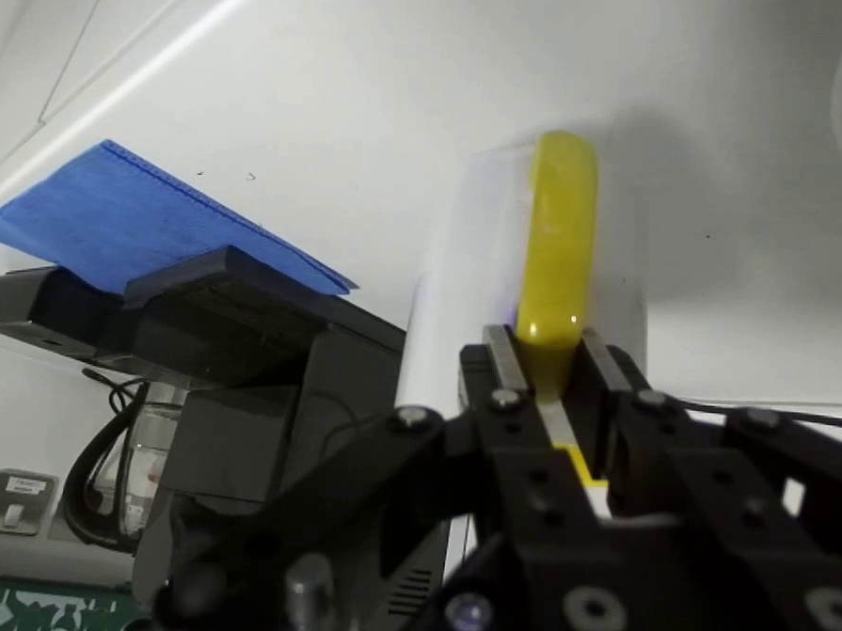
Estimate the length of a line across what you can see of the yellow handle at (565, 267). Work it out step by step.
True size ~ 1.6 cm
Edges: (525, 264), (591, 270)
Apparent size = sqrt((591 - 525)**2 + (270 - 264)**2) = 66 px
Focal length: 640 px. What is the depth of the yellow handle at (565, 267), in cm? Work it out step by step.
Depth = focal length * true size / apparent size = 640 * 1.6 / 66 = 15.5 cm
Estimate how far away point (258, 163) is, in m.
0.34
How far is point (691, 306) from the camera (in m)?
0.41
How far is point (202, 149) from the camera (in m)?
0.34
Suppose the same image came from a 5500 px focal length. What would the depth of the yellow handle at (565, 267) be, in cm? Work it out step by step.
Depth = focal length * true size / apparent size = 5500 * 1.6 / 66 = 133.3 cm
